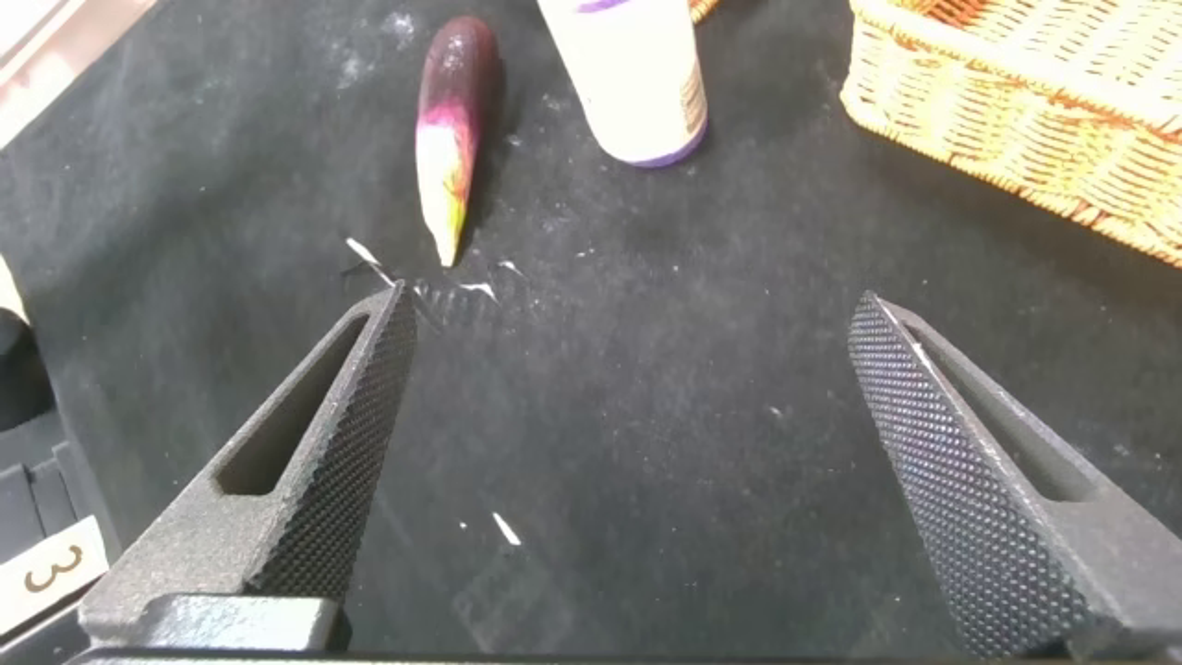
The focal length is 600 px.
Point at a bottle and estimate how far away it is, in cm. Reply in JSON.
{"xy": [621, 37], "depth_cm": 25.8}
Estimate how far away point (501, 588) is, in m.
0.275
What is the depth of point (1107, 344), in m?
0.232
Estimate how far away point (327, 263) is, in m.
0.394
